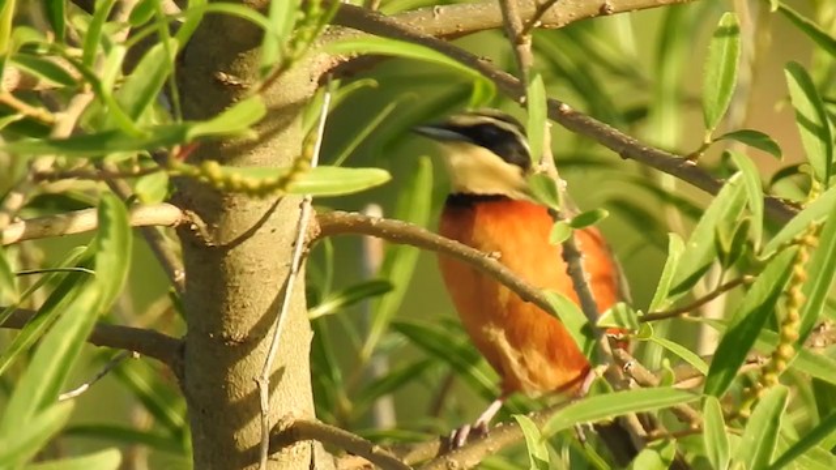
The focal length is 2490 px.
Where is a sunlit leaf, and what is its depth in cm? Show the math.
Location: (615, 406)
Endpoints: (541, 428), (696, 394)
Size in the image = √((696 − 541)² + (428 − 394)²) = 159 px
Actual size ≈ 4.5 cm
Depth = focal length × actual size ÷ size in the image = 2490 × 4.5 ÷ 159 = 70.5 cm
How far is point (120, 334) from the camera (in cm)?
80.7
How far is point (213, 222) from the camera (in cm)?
78.6
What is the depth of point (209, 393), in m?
0.806
